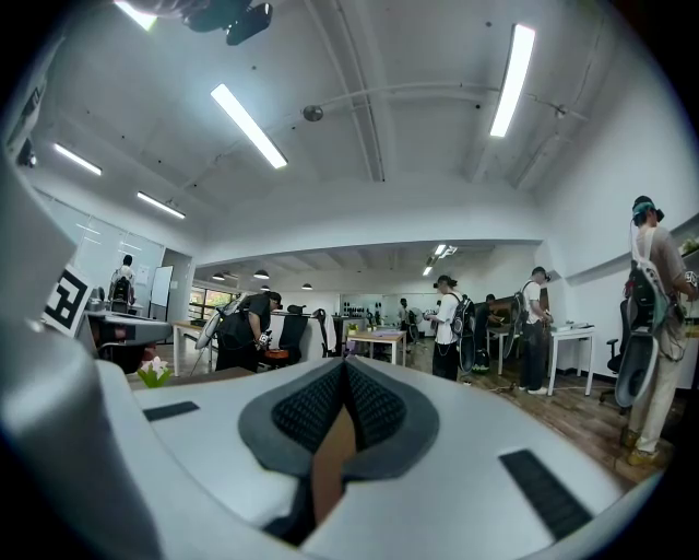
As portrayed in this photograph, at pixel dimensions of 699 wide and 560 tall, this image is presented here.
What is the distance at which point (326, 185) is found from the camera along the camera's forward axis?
300.6 cm

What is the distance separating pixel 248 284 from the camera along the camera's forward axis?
5870 mm

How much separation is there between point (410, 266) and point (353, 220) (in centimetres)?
315.6

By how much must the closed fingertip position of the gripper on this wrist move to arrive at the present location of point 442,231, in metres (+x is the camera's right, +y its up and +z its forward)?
(1.439, 0.698, 2.097)

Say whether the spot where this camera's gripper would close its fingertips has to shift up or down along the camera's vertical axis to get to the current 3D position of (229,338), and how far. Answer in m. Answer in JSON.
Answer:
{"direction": "down", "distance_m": 0.553}

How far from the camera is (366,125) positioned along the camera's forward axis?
5.714 feet

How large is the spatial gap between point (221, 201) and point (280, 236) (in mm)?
2310

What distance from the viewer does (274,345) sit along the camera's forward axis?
243.0 centimetres

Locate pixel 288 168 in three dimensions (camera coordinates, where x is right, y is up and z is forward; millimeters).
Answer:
(-1096, 2014, 2734)

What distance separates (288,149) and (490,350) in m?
5.821

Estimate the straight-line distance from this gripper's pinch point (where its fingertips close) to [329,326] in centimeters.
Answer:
188.4

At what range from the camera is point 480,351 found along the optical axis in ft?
7.730

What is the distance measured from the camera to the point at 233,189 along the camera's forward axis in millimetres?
3162

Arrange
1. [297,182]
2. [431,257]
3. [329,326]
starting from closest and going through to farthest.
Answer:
1. [329,326]
2. [297,182]
3. [431,257]

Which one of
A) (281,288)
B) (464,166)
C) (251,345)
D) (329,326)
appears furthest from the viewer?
(281,288)

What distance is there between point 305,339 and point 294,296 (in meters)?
3.575

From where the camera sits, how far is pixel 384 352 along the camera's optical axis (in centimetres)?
377.2

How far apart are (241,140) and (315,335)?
11.199ft

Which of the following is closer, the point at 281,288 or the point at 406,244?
the point at 406,244

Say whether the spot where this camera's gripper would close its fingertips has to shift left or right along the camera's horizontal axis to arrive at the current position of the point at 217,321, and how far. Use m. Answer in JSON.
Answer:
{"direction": "left", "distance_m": 1.258}

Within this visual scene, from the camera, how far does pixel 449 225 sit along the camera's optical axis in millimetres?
2189

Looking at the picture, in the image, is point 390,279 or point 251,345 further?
point 390,279

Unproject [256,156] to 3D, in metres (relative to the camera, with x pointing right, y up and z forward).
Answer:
(-1.647, 2.148, 2.406)

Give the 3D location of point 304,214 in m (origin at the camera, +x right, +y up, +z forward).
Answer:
(-0.814, 1.151, 3.016)

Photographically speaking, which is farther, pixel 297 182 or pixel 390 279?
pixel 390 279

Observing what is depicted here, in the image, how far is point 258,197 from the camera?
3.516 m

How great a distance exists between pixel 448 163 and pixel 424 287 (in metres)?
3.549
